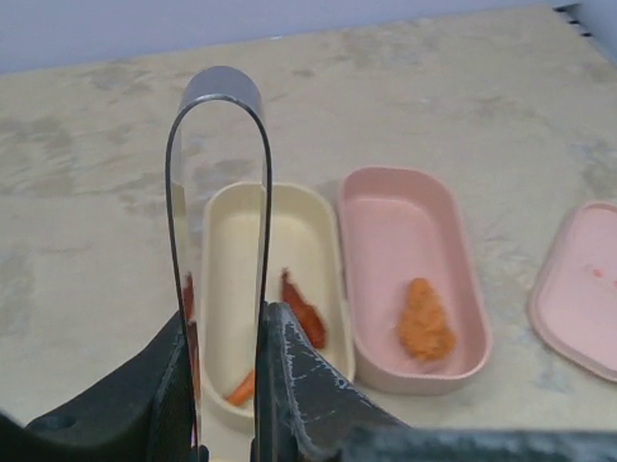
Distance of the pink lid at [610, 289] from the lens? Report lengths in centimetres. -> 48.5 centimeters.
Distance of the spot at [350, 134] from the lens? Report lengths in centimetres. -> 55.5 centimeters.
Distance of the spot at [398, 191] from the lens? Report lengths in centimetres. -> 49.7 centimeters.
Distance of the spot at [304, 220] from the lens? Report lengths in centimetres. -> 46.4 centimeters.
